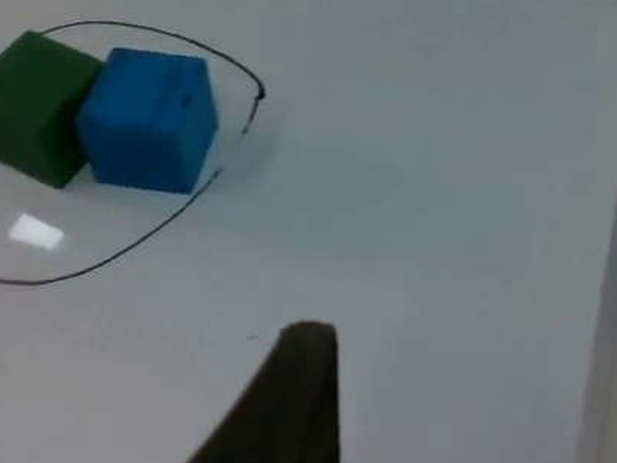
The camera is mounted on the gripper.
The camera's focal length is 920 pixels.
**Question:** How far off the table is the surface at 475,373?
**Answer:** 0.000 metres

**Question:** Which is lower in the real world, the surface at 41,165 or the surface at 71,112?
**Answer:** The surface at 41,165

